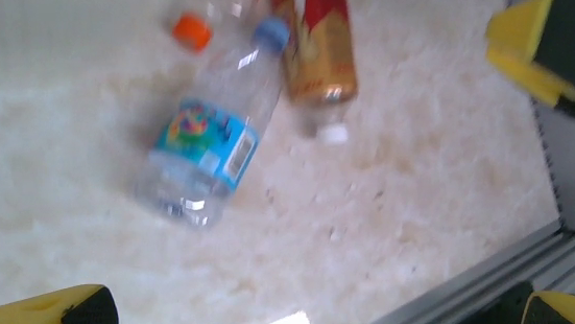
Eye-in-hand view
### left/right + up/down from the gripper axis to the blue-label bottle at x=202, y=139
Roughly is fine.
8 cm to the left, 4 cm down

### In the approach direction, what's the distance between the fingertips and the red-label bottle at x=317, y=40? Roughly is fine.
32 cm

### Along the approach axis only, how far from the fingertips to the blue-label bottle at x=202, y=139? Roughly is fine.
20 cm

